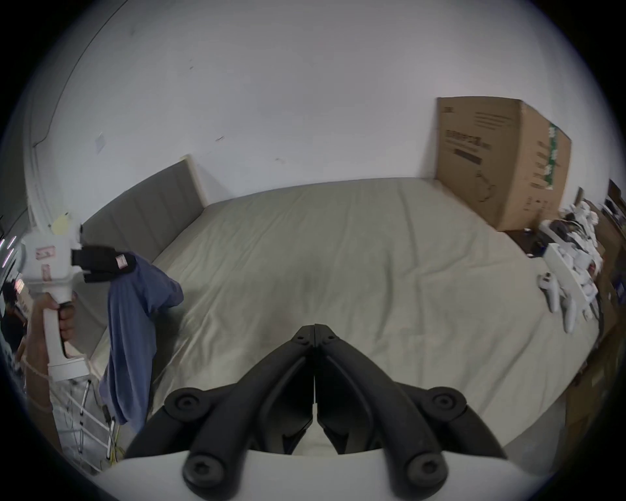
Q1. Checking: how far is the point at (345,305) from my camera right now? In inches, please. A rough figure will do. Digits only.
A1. 15

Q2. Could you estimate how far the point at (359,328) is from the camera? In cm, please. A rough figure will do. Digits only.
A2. 32

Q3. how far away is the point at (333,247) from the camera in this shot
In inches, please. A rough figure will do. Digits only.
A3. 21

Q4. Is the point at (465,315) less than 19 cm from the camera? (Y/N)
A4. N

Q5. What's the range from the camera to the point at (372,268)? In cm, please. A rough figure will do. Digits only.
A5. 44

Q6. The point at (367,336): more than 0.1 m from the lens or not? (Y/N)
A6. Y

